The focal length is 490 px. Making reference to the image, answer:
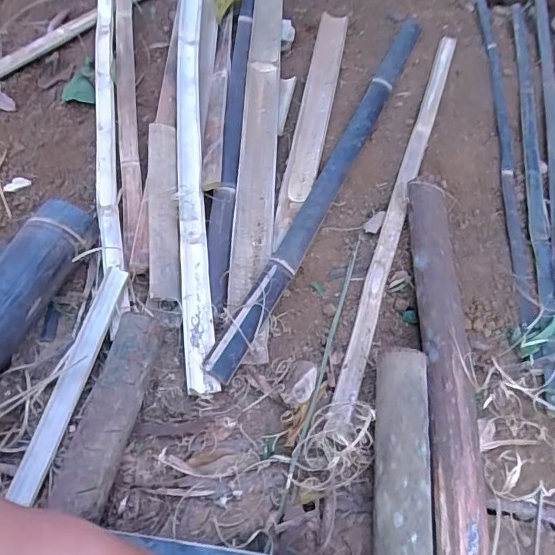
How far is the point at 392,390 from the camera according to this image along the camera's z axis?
0.592 meters

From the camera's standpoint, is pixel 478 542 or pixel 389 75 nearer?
pixel 478 542

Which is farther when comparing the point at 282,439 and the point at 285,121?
the point at 285,121

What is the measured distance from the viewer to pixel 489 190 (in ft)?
2.823

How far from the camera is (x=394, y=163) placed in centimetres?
86.7

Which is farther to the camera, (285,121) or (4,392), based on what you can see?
(285,121)

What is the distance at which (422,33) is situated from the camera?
106.7cm

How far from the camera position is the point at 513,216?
826 millimetres

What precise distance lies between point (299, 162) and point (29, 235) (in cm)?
44.3

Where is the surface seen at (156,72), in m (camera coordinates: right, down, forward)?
(-0.233, -0.396, 0.933)

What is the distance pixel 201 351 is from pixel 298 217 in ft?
0.884

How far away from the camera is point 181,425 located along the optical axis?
0.613 metres

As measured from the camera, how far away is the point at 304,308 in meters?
0.725

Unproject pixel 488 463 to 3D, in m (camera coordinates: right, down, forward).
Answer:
(0.264, 0.233, 0.610)

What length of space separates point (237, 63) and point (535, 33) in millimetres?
762

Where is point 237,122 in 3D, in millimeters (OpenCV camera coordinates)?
(-72, -280, 875)

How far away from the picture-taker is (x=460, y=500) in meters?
0.540

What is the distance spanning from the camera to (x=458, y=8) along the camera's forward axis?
1.197 metres

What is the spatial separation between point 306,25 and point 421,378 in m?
0.825

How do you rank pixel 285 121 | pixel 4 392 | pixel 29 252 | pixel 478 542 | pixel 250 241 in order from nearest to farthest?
pixel 478 542
pixel 4 392
pixel 29 252
pixel 250 241
pixel 285 121

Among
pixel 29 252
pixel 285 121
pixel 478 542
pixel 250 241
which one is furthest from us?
pixel 285 121

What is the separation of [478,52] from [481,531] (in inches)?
38.48

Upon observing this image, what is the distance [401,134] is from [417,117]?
43 mm
